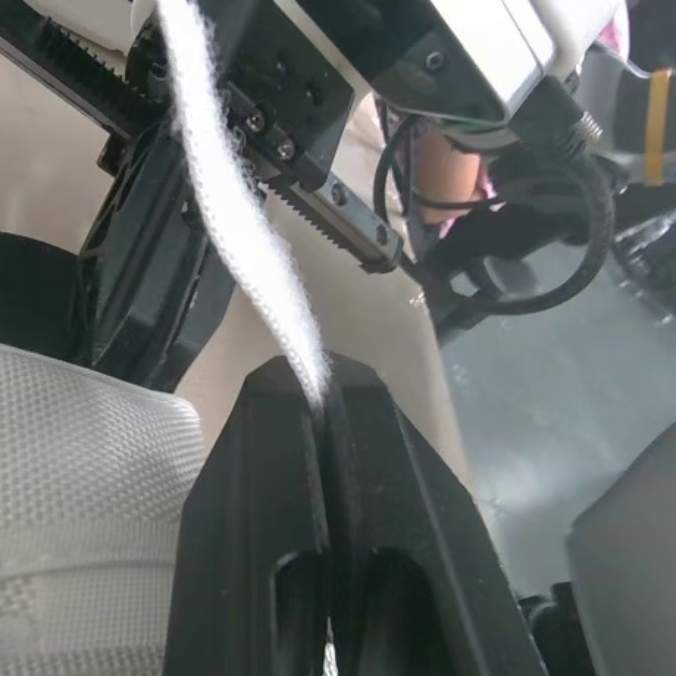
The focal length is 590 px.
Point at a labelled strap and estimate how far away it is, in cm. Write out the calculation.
Location: (654, 157)
Edges: (652, 186), (660, 71)
Apparent size = sqrt((660 - 652)**2 + (186 - 71)**2) = 115 px
True size ~ 5.1 cm
Distance = focal length * true size / apparent size = 590 * 5.1 / 115 = 26.2 cm
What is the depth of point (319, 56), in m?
0.124
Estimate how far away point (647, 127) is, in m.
0.271
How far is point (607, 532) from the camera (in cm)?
26.7
